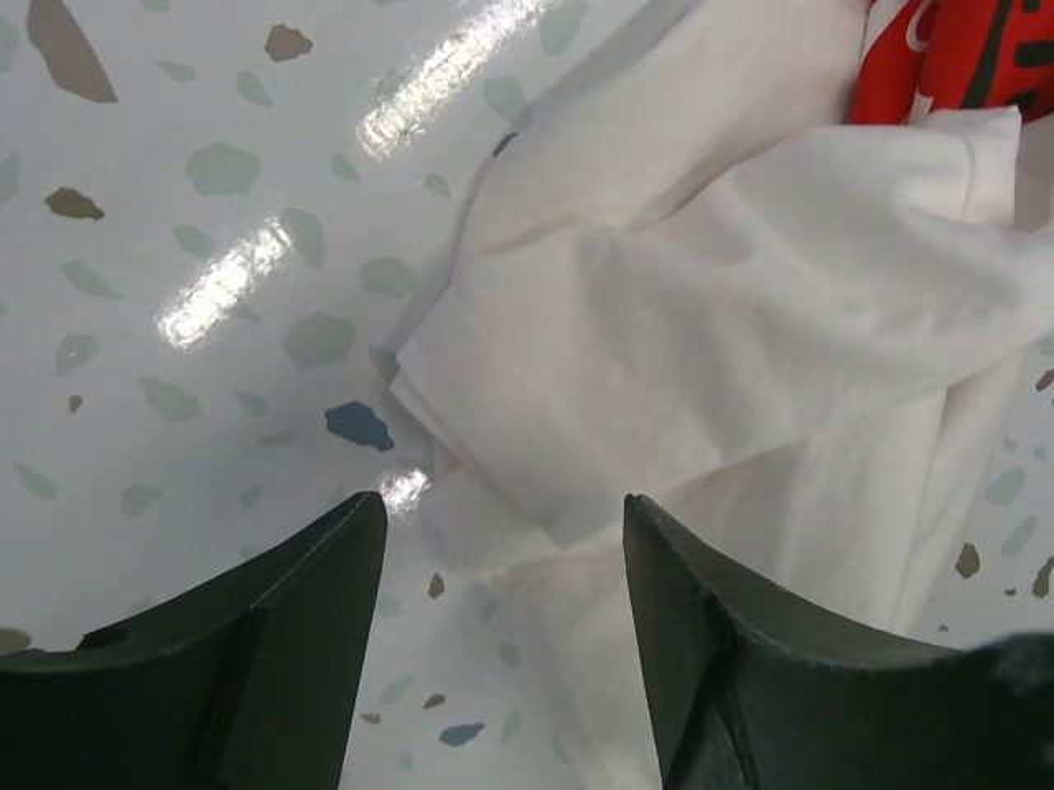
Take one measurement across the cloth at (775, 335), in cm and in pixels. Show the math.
True size ≈ 18.3 cm
Edge pixels: (441, 549), (1018, 180)
Apparent size = √((1018 - 441)² + (549 - 180)²) = 685 px
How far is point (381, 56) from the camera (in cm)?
16.8
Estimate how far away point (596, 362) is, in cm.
18.0
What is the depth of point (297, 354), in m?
0.182
